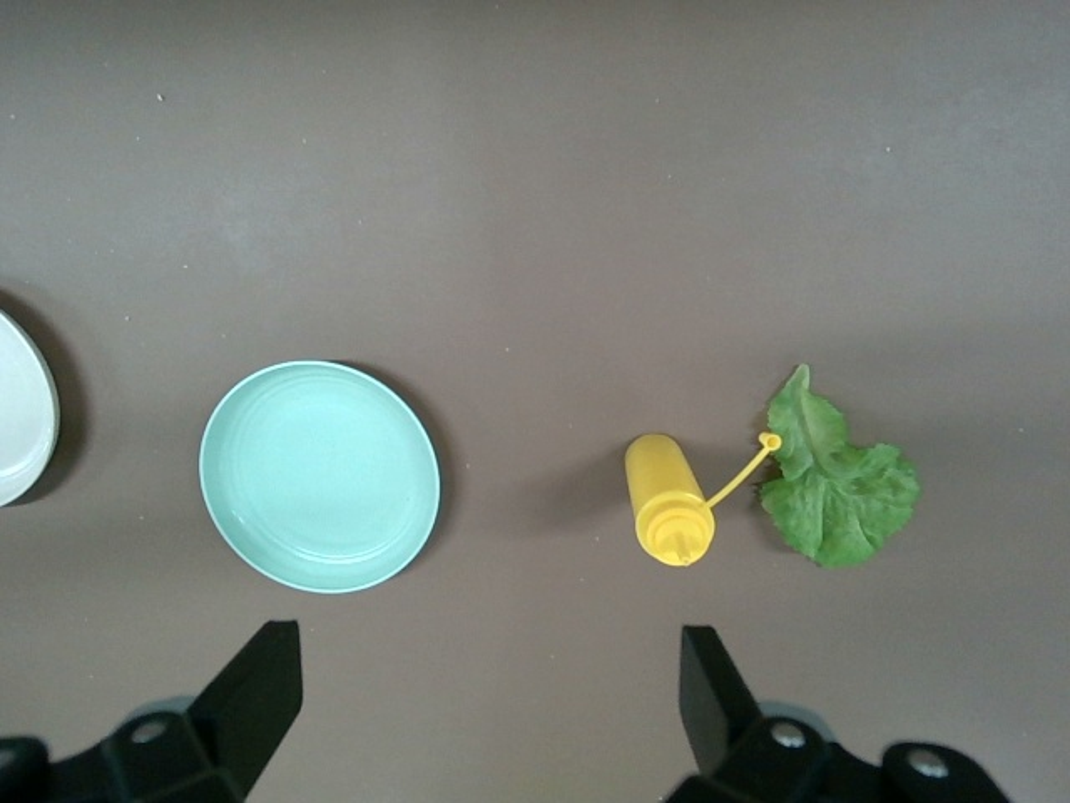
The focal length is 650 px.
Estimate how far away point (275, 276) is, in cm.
51.2
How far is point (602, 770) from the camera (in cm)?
59.9
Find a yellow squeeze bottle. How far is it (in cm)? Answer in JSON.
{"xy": [671, 506], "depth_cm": 38.7}
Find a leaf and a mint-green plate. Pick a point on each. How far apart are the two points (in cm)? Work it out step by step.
Leaf: pixel (841, 497), depth ~ 51.7 cm
Mint-green plate: pixel (318, 460), depth ~ 53.8 cm
Gap across the image ~ 42.8 cm
Depth gap = 53.8 - 51.7 = 2.1 cm
Distance = sqrt(gap across the image**2 + depth gap**2) = sqrt(42.8**2 + 2.1**2) = 42.9 cm
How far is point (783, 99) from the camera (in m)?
0.462
